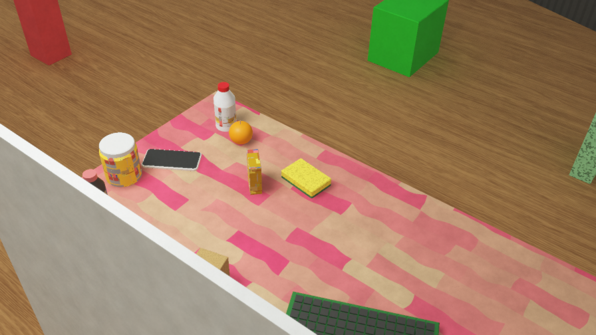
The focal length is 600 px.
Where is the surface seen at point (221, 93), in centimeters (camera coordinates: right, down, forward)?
(-20.1, -19.6, 159.4)

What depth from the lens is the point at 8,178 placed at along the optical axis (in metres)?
1.122

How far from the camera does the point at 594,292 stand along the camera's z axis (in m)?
1.277

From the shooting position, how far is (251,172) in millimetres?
1427

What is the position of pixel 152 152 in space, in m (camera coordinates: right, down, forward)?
(-0.380, -0.039, 1.575)

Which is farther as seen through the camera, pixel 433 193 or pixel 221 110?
pixel 433 193

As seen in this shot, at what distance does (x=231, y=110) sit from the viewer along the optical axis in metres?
1.621

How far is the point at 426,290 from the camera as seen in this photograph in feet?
4.170

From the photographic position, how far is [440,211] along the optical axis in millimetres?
1448

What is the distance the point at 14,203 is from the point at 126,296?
322 mm

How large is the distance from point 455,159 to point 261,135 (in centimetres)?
149.2

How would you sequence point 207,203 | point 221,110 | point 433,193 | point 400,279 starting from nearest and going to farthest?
point 400,279
point 207,203
point 221,110
point 433,193

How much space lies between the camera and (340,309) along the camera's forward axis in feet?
3.973

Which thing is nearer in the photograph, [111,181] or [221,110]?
[111,181]

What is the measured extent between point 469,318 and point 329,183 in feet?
1.532

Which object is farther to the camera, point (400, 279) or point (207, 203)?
point (207, 203)

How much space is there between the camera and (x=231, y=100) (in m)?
1.606

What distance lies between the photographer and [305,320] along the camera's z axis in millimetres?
1193

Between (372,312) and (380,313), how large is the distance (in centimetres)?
1.7

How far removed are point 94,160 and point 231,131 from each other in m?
1.450

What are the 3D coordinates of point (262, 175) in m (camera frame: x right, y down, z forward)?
(-0.090, 0.021, 1.529)

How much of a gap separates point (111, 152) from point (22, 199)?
0.305 m

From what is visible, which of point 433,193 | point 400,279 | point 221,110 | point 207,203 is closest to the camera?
point 400,279
